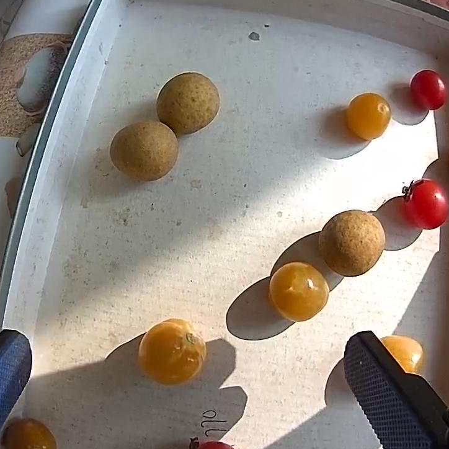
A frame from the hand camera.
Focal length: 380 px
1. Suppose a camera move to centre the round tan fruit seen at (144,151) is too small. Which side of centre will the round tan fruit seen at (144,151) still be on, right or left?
Left
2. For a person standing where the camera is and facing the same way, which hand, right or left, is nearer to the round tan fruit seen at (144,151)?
Left
